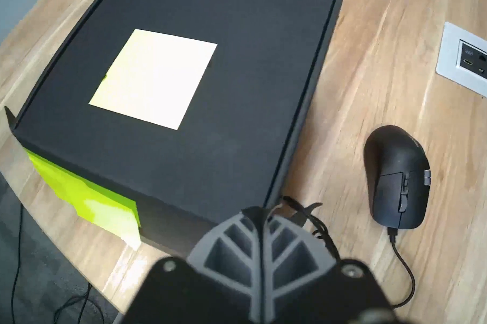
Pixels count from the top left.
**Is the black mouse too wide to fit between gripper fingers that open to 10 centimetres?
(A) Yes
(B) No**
B

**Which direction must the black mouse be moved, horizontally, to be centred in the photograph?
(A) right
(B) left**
B

